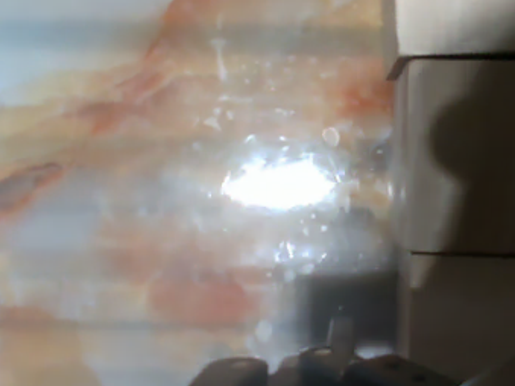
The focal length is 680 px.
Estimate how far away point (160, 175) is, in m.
0.270
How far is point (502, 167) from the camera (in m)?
0.213
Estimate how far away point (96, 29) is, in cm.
27.0
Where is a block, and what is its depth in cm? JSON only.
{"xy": [494, 116], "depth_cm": 21.3}
